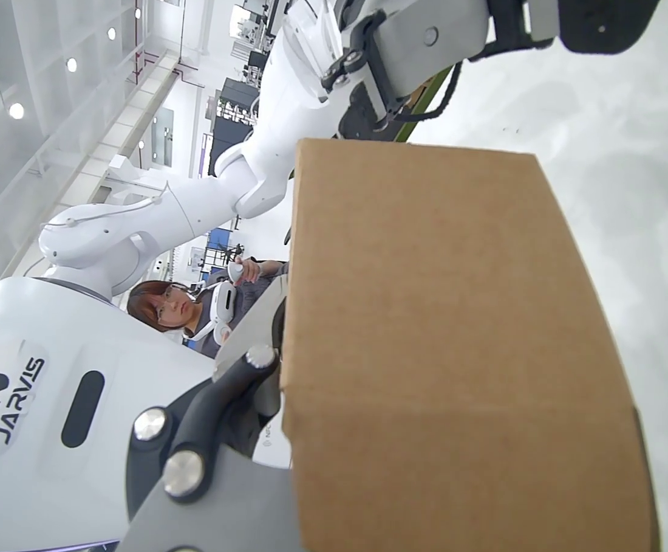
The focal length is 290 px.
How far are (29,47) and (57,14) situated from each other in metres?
0.744

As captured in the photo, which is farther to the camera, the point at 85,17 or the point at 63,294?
the point at 85,17

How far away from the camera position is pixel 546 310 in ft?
0.218

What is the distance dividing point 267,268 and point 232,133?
12.498 feet

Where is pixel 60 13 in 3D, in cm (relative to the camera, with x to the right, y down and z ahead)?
(-395.5, -384.3, 334.9)

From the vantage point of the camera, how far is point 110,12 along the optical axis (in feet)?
14.052

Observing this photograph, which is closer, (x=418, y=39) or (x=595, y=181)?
(x=418, y=39)

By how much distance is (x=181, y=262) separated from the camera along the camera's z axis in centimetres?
480.4

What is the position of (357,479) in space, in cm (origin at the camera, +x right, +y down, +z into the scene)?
(0.4, 3.4, 4.8)

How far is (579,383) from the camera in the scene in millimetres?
58

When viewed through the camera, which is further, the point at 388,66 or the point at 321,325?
the point at 388,66

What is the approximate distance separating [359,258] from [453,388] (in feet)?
0.110

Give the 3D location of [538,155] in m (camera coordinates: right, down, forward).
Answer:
(0.245, -0.145, 0.353)

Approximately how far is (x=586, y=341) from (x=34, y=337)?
0.382 meters

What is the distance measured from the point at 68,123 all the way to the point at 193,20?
10.766 ft

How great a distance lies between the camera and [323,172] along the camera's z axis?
0.274ft

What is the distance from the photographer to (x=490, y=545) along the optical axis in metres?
0.045

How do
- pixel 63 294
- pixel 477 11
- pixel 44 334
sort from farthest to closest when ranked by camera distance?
pixel 63 294 → pixel 44 334 → pixel 477 11

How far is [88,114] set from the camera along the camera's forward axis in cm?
456.2

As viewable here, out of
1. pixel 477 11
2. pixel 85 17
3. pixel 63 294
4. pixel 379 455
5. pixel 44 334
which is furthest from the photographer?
pixel 85 17

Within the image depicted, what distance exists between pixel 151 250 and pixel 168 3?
7876mm

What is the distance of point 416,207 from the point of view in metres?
0.080

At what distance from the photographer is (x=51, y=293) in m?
0.282
